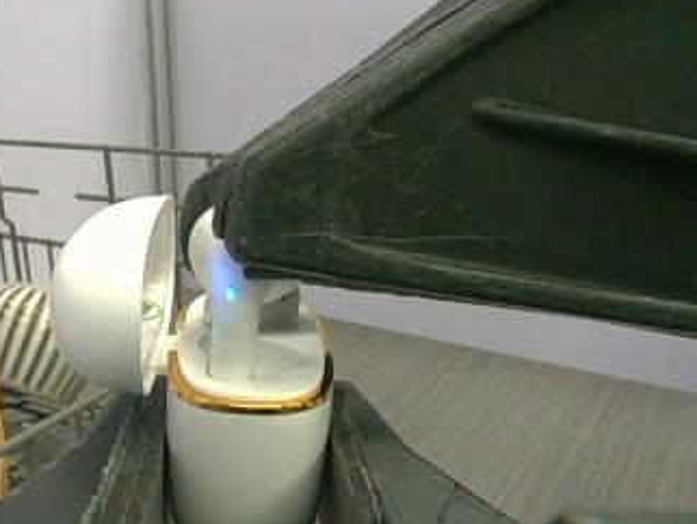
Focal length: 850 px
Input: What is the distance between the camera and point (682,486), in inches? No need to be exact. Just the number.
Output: 25
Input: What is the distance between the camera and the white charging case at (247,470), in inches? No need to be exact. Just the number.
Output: 4
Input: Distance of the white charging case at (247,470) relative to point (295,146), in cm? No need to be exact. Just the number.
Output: 4
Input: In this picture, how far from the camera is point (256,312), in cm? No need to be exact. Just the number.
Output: 11
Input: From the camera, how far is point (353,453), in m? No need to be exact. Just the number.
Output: 0.10
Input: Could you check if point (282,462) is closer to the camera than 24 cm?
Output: Yes.
